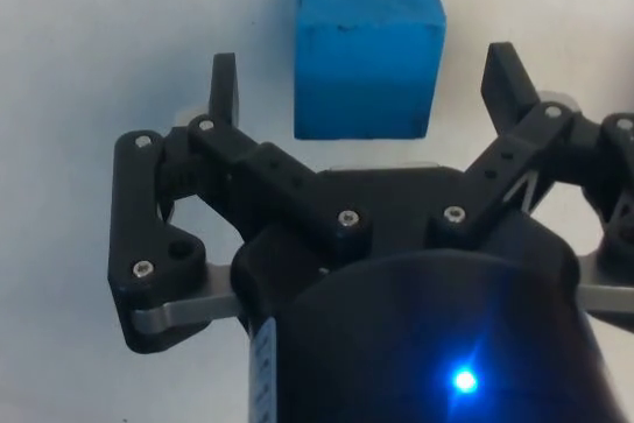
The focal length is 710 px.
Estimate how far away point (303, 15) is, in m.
0.236
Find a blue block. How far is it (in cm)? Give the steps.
Position in the image: (371, 14)
Opposite edges: (296, 47), (442, 47)
Span in pixels = 442 − 296 = 146 px
True span ≈ 4.8 cm
Distance = focal length × true span / span in pixels = 710 × 4.8 / 146 = 23.3 cm
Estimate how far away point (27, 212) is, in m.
0.365
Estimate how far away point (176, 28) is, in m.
0.291
